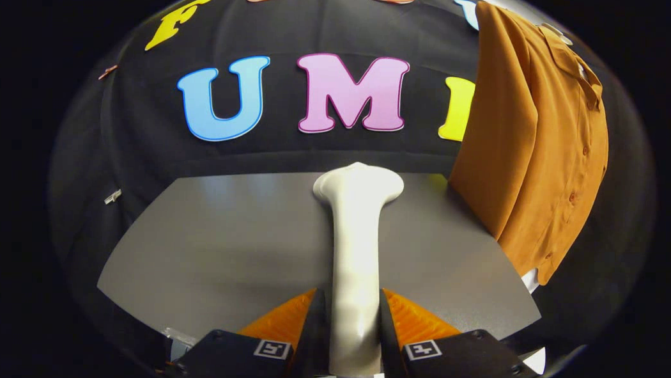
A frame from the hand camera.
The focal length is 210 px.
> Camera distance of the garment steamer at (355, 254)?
approximately 15.6 cm
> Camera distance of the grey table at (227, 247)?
approximately 21.6 cm
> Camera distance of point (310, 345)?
approximately 6.8 cm
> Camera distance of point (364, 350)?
approximately 8.7 cm
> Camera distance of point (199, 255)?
approximately 20.2 cm
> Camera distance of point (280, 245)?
approximately 21.9 cm
